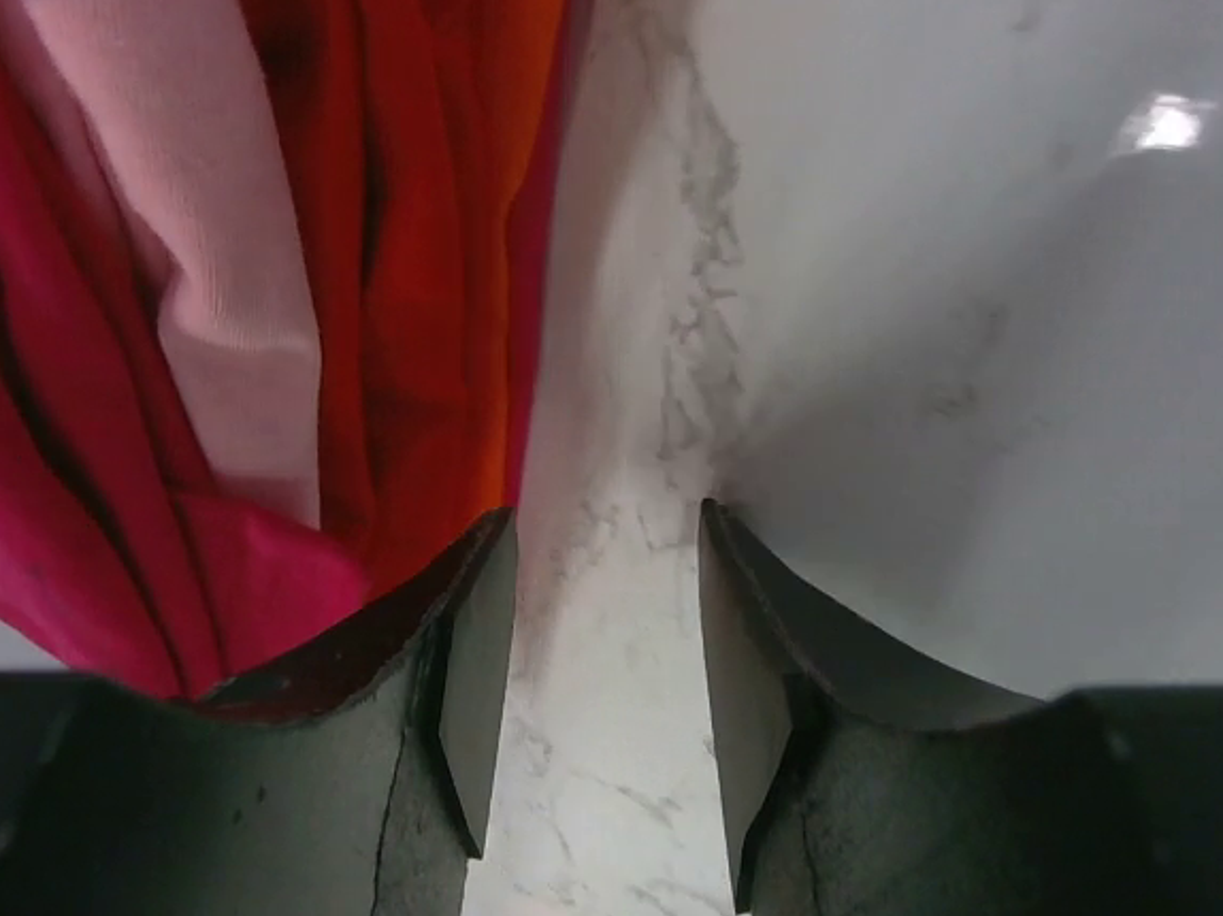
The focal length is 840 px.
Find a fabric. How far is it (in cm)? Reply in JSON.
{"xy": [139, 22], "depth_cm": 8.8}
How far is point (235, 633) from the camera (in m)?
0.140
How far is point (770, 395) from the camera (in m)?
0.136
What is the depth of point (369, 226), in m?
0.129
